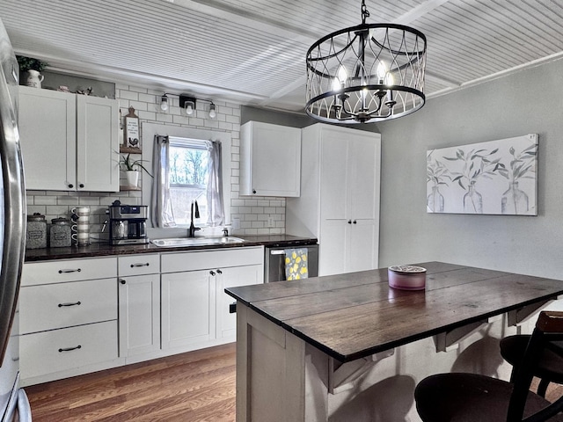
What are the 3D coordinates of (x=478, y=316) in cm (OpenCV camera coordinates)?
(78, 42, 130)

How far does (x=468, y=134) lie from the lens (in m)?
3.15

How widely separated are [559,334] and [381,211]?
3209mm

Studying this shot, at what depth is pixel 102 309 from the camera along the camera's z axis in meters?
2.50

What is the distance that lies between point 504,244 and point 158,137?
3.35 metres

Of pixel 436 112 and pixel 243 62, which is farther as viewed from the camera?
pixel 436 112

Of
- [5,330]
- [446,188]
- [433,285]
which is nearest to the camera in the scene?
[5,330]

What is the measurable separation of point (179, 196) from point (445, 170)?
2.73m

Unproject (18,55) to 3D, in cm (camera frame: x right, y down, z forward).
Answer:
(-202, -119, 252)

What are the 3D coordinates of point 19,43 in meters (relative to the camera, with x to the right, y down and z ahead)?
(-1.89, -1.21, 2.37)

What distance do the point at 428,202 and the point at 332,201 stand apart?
1.01 m

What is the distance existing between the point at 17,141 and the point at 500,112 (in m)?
3.41

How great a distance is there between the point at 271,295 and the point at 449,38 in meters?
2.16

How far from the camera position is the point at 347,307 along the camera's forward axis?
4.57 ft

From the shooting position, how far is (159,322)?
271 centimetres

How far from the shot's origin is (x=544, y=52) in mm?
2484

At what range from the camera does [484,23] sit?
6.91ft

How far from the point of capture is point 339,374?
4.13 feet

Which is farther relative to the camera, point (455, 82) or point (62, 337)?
point (455, 82)

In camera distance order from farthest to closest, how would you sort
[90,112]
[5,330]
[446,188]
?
[446,188]
[90,112]
[5,330]

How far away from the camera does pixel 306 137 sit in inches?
145

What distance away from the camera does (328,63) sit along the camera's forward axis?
264 centimetres

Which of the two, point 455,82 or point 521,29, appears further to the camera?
point 455,82
